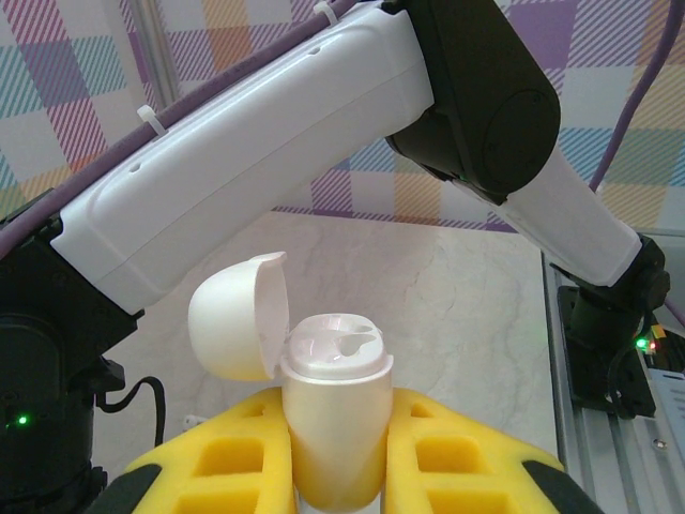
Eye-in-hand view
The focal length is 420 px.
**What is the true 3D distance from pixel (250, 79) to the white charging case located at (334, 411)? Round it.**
That's roughly 17 centimeters.

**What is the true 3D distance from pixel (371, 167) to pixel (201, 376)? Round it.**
That's roughly 50 centimeters.

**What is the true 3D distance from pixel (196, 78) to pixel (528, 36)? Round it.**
That's roughly 61 centimeters.

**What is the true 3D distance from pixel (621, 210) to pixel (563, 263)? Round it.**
That's roughly 45 centimeters.

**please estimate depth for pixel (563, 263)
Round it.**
About 35 centimeters.

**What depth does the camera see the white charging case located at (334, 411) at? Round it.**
I'd say 7 centimeters.

